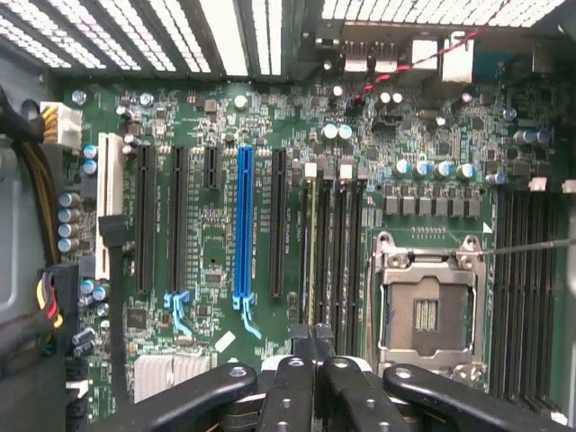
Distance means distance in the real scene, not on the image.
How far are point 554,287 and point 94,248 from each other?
295 mm

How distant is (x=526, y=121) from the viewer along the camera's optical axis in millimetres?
226

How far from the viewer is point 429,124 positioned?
22.3 cm

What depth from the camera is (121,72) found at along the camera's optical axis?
21.1 centimetres

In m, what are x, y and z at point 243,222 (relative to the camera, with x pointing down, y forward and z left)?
(0.001, 0.216, 0.027)

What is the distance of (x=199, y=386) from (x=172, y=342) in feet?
0.475

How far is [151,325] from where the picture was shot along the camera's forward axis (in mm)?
223

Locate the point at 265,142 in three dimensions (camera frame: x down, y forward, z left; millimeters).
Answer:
(-49, 222, 13)

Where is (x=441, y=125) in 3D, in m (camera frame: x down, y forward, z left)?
(-0.059, 0.221, -0.097)

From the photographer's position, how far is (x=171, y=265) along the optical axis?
0.707 ft

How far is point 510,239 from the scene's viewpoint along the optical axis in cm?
22.5

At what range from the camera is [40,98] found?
20.8 centimetres

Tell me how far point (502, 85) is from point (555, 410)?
0.674ft

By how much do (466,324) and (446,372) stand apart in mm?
33

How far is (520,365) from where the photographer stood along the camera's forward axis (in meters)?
0.226

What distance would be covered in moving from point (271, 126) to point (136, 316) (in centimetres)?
14.7

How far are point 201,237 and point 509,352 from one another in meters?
0.211

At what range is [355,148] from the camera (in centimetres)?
22.4
